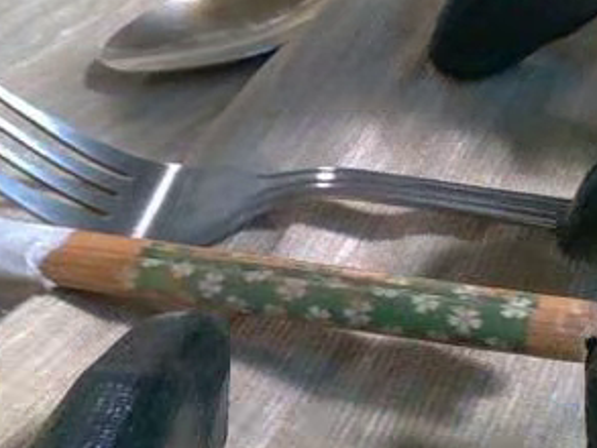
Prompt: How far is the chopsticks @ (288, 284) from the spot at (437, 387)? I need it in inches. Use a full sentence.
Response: Between the chopsticks @ (288, 284) and the spot at (437, 387), the distance is 1.1 inches.

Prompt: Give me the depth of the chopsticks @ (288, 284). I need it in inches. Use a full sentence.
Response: Looking through the camera, the chopsticks @ (288, 284) is about 4.9 inches away.

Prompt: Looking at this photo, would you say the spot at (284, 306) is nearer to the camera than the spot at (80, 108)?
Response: yes

